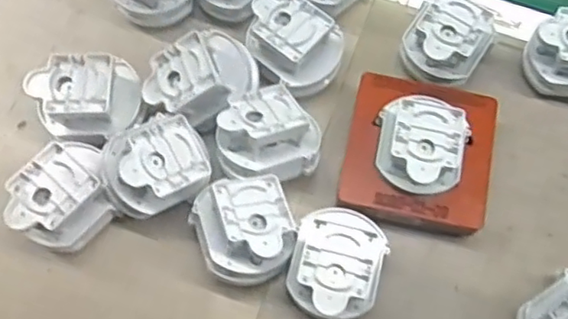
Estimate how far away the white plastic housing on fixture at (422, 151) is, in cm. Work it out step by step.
Endpoints: (422, 95), (422, 195)
Actual size ≈ 6.7 cm
Size in the image = 195 - 95 = 100 px
Focal length ≈ 610 px
Depth = focal length · actual size / size in the image = 610 · 6.7 / 100 = 40.9 cm
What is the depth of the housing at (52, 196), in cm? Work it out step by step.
Endpoints: (2, 214), (116, 214)
Actual size ≈ 7.6 cm
Size in the image = 116 - 2 = 114 px
Depth = focal length · actual size / size in the image = 610 · 7.6 / 114 = 40.7 cm
